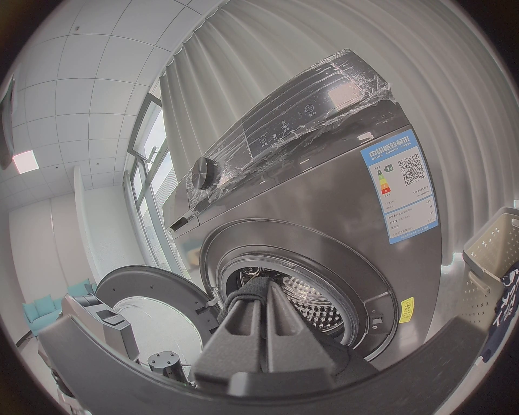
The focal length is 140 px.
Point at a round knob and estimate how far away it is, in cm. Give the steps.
Position in the image: (202, 176)
Edge pixels: (200, 189), (206, 157)
Size in the image = √((206 - 200)² + (189 - 157)²) = 33 px
True size ≈ 5.6 cm
Depth = focal length × true size / size in the image = 140 × 5.6 / 33 = 23.8 cm
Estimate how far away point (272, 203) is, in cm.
19.2
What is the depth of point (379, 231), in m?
0.127
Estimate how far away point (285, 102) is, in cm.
15.1
